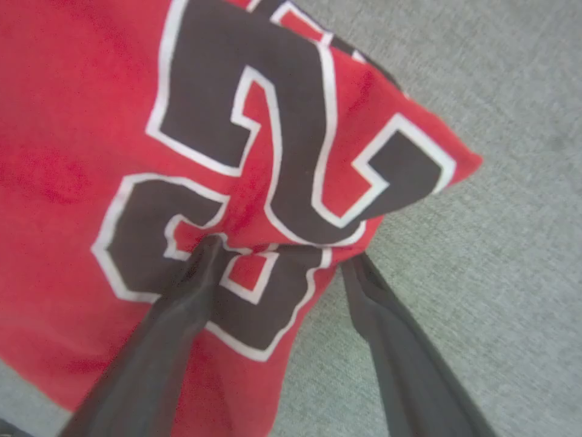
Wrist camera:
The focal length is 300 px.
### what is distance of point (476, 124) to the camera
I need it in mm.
86 mm.

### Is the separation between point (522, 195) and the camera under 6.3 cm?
No.

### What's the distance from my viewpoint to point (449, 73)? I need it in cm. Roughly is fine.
8 cm.

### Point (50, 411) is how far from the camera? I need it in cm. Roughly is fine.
10 cm.

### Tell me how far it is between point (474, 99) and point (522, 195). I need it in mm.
32 mm.

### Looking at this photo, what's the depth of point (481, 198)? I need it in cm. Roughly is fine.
9 cm.

